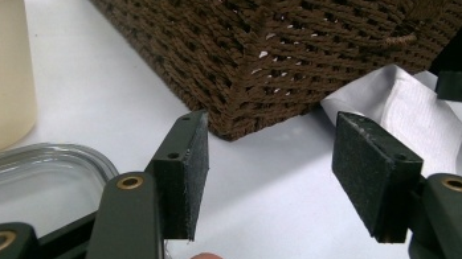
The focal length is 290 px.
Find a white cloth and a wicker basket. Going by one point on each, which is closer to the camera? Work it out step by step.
White cloth: at (392, 97), depth ≈ 22.7 cm
Wicker basket: at (254, 40), depth ≈ 13.9 cm
Compare the depths: 13.9 < 22.7
Closer: wicker basket
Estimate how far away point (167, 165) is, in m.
0.074
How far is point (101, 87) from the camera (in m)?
0.193
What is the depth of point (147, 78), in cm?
21.5
